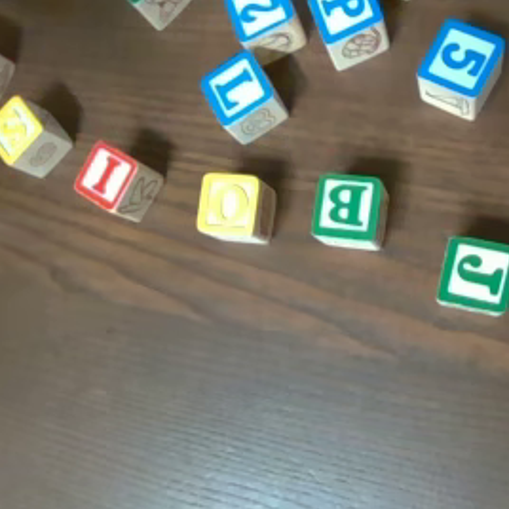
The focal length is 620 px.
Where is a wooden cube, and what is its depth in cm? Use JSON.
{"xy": [118, 183], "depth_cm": 32.2}
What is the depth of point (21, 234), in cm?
37.3
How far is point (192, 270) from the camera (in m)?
0.340
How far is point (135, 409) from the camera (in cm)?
34.5
